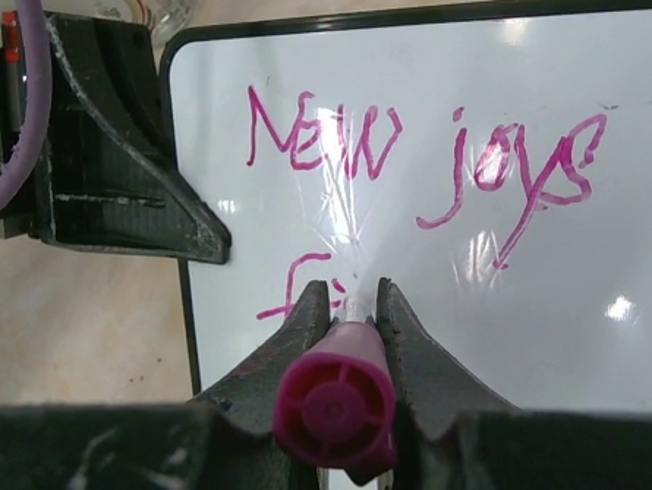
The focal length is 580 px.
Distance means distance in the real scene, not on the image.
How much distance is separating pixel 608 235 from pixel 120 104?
0.206m

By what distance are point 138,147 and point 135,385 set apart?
0.597 feet

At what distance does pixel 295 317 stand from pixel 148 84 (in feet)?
0.650

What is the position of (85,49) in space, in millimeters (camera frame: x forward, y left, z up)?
(248, 102, 83)

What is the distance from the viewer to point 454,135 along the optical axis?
0.187 m

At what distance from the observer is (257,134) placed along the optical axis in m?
0.230

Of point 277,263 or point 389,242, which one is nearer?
point 389,242

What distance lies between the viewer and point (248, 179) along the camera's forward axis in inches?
9.40

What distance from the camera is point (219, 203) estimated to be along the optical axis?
0.251 m

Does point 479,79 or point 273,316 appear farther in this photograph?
point 273,316

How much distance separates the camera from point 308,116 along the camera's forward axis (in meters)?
0.216

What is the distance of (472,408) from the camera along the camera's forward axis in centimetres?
7.3

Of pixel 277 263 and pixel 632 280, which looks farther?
pixel 277 263

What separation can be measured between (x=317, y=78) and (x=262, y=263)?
82 mm

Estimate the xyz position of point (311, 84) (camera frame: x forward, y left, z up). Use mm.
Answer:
(211, 5, 60)

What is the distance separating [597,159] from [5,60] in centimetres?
23.5

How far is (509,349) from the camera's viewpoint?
0.197 meters

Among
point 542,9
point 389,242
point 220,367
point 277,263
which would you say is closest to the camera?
point 542,9

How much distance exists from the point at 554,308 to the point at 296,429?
0.142m

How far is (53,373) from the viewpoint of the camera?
1.342ft

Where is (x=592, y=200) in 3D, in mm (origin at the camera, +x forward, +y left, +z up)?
(170, -82, 14)

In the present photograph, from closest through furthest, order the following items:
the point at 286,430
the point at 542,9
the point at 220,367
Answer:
1. the point at 286,430
2. the point at 542,9
3. the point at 220,367

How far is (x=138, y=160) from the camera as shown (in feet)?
0.815
